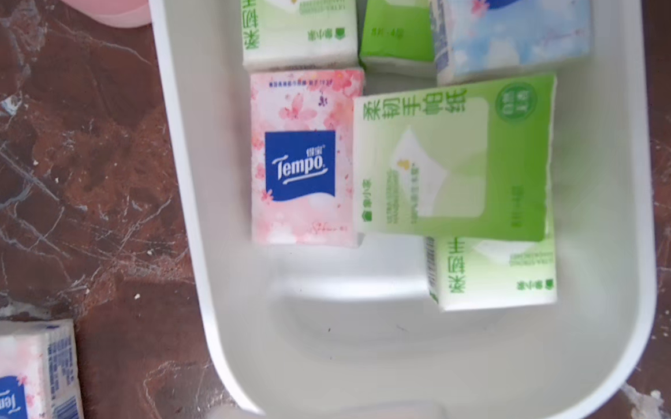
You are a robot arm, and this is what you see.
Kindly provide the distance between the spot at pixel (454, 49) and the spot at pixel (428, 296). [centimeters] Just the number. 11.3
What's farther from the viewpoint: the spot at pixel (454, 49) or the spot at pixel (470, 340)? spot at pixel (470, 340)
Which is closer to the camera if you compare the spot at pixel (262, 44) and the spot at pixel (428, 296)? spot at pixel (262, 44)
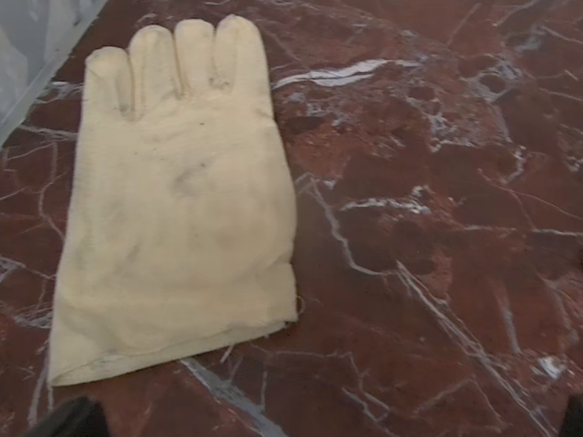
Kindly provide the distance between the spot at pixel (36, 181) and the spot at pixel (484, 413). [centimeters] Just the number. 30.5
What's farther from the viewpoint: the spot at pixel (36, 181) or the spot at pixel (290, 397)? spot at pixel (36, 181)
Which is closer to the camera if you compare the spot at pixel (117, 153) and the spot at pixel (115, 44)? spot at pixel (117, 153)
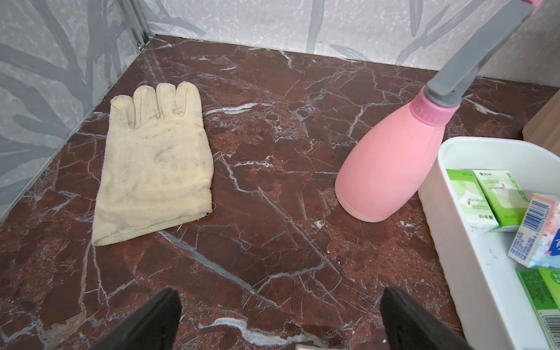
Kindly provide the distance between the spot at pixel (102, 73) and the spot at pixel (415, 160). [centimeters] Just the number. 56.2
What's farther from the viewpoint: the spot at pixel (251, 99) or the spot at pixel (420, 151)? spot at pixel (251, 99)
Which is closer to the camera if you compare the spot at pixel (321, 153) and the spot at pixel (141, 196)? spot at pixel (141, 196)
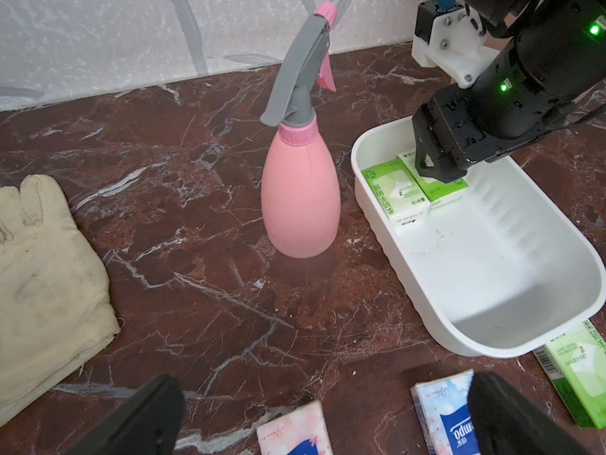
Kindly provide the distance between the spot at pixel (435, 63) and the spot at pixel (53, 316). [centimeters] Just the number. 42.4
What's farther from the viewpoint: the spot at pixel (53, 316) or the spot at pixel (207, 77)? spot at pixel (207, 77)
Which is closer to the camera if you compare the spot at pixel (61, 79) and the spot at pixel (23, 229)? spot at pixel (23, 229)
